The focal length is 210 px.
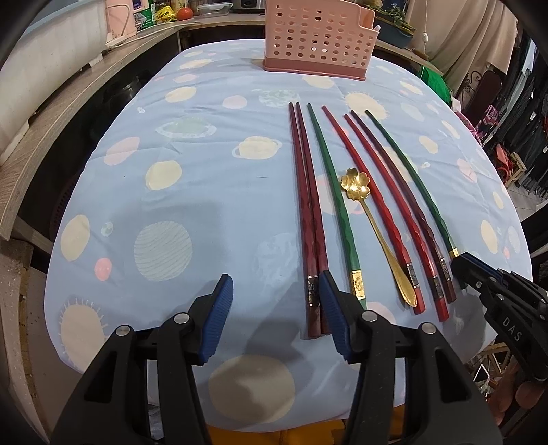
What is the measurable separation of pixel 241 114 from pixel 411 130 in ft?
0.75

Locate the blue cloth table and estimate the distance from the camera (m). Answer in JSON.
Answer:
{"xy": [192, 192], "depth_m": 0.158}

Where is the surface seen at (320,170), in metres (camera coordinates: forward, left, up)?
(0.177, -0.040, 0.045)

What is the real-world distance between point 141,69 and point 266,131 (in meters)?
0.60

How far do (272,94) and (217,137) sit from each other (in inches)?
4.21

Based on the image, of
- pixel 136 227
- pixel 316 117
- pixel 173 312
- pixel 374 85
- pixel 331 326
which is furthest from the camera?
pixel 374 85

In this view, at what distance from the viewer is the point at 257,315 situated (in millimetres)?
120

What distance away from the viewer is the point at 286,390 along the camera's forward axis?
0.10 meters

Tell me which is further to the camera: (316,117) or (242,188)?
(316,117)

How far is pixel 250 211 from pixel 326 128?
13.0cm

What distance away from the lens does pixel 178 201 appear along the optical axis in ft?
0.50

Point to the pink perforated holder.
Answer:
(315, 38)

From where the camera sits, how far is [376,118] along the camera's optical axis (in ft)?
0.75

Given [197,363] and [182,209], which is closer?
[197,363]

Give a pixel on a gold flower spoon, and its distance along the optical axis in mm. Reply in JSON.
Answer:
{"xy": [373, 219], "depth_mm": 157}

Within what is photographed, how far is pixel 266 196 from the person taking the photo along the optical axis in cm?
16.0

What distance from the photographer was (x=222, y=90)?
23.7 centimetres

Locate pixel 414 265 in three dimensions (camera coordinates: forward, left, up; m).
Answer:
(0.140, -0.113, -0.035)

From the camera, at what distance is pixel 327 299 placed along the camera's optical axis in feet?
0.33

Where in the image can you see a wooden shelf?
[45,127]

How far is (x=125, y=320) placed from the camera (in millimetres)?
107
